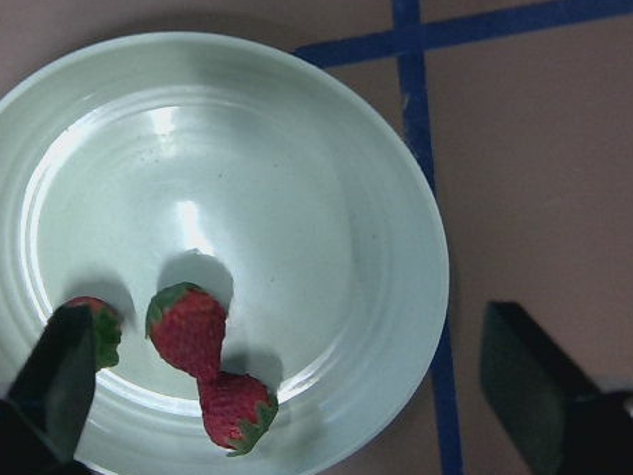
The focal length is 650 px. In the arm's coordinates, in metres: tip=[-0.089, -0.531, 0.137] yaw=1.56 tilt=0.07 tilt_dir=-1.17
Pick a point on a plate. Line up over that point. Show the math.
Plate: at (155, 161)
Where the gripper would land: (290, 204)
Error right in the image ≈ -0.052 m
Error up in the image ≈ 0.018 m
Image right, in the arm's axes = (cos(yaw), sin(yaw)) = (cos(1.56), sin(1.56)) = (0.011, 1.000)
Image up, in the arm's axes = (-sin(yaw), cos(yaw)) = (-1.000, 0.011)
Move = error right × image right + error up × image up = -0.052 × (0.011, 1.000) + 0.018 × (-1.000, 0.011) = (-0.019, -0.052) m
Target = tip + move = (-0.089, -0.531) + (-0.019, -0.052) = (-0.108, -0.583) m
Distance to move = √((-0.019)² + (-0.052)²) = 0.055 m
Lined up already (within 0.02 m)? 0.055 ≥ 0.02, so no
